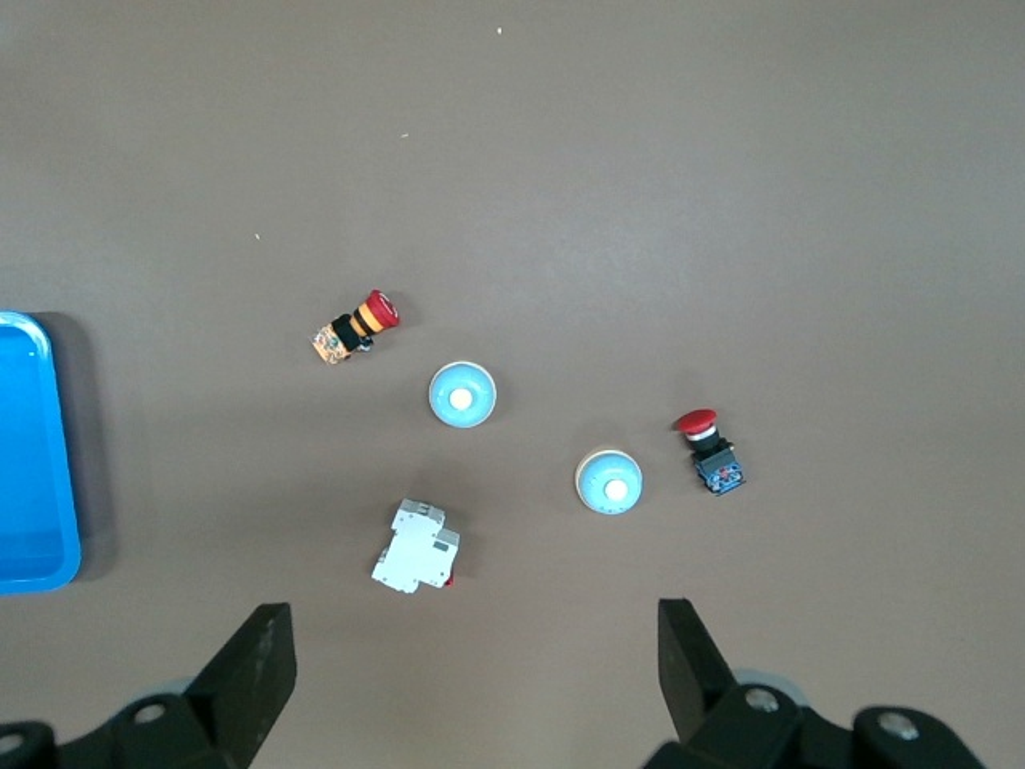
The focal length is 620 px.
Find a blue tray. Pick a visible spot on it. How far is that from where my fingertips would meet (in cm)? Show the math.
Where the fingertips would meet: at (475, 612), depth ≈ 16.4 cm
Blue tray: at (40, 548), depth ≈ 60.0 cm
Forward = object depth - fingertip depth = 60.0 - 16.4 = 43.6 cm
Right of the fingertips ≈ -45.4 cm
Down from the fingertips ≈ 9.8 cm
Distance = √(forward² + right² + down²) = √(43.6² + (-45.4)² + 9.8²) = 63.7 cm
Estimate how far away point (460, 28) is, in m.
0.56
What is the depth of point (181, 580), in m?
0.61
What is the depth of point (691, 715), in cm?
12.1
